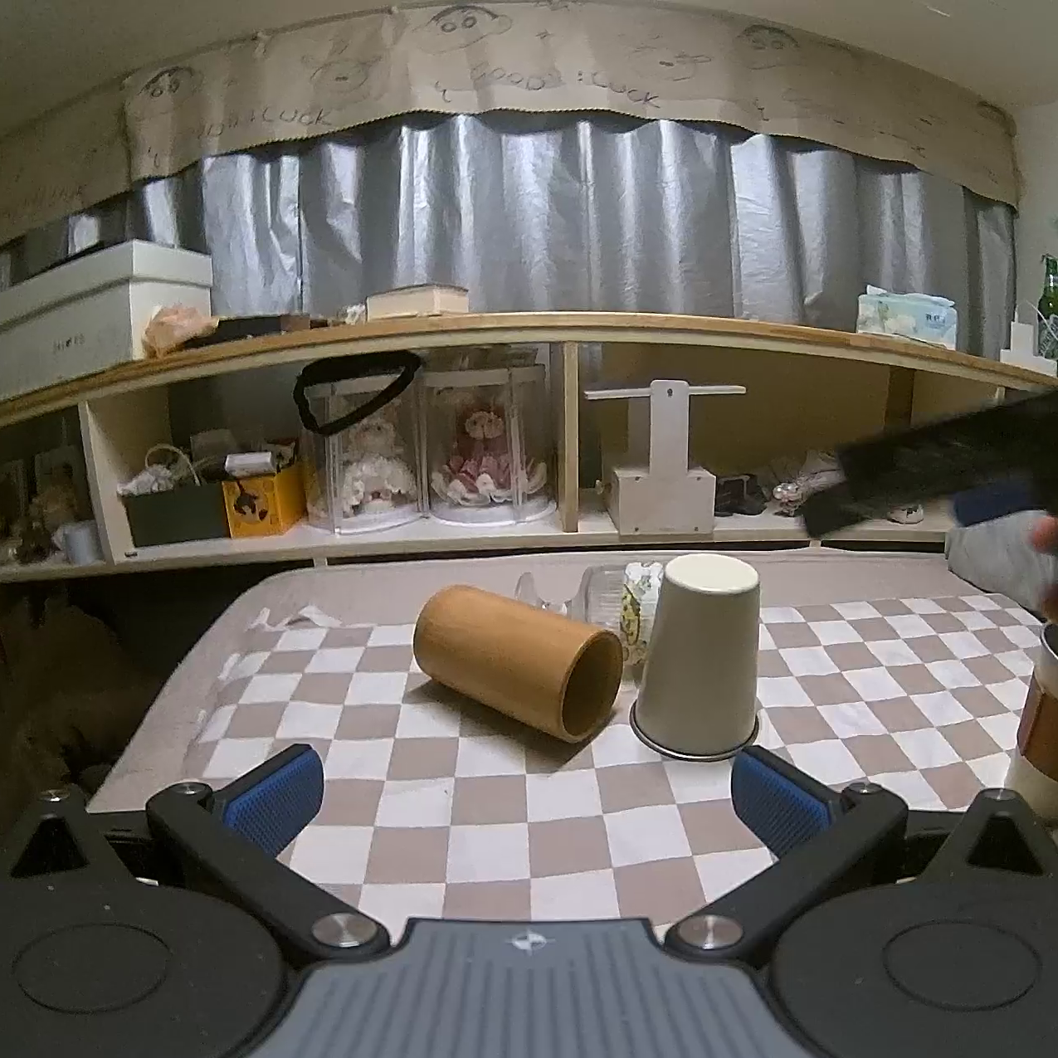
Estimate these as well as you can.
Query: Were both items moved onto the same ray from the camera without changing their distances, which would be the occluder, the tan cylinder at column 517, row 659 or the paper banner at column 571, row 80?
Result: the tan cylinder
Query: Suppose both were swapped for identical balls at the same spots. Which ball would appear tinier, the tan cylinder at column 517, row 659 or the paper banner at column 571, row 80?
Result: the paper banner
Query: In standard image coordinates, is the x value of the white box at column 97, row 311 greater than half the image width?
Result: no
